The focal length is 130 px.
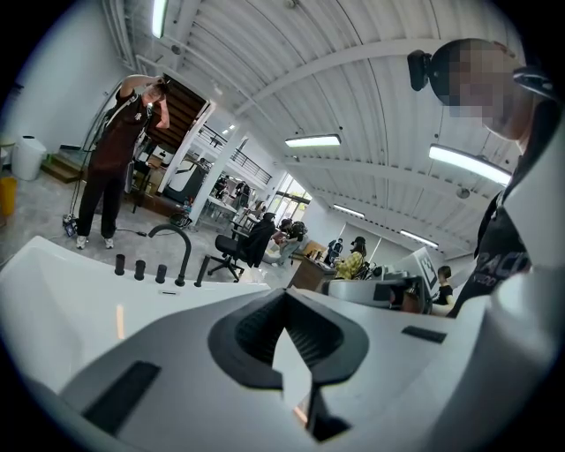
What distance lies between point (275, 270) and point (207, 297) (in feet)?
8.362

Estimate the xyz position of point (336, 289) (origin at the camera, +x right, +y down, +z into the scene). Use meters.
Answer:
(0.057, 0.069, 0.131)

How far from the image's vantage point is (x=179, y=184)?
8.458ft

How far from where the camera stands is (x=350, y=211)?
4.106 metres

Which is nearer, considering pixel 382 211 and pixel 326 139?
pixel 326 139

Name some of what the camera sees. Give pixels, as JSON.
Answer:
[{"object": "tub", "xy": [62, 301]}]

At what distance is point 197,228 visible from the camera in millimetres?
2684

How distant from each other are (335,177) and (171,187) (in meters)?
4.127

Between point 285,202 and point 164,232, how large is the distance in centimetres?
423.3

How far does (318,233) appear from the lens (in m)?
4.942

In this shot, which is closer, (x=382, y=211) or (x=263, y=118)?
(x=263, y=118)

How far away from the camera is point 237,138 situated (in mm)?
2672

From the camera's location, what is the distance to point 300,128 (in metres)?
2.246

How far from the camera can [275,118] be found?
7.431ft

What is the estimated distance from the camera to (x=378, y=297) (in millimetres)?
120

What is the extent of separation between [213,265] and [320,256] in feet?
5.943

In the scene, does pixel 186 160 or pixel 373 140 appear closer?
pixel 373 140

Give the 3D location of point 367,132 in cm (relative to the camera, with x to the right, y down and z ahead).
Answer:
(122.6, -136.5, 154.0)
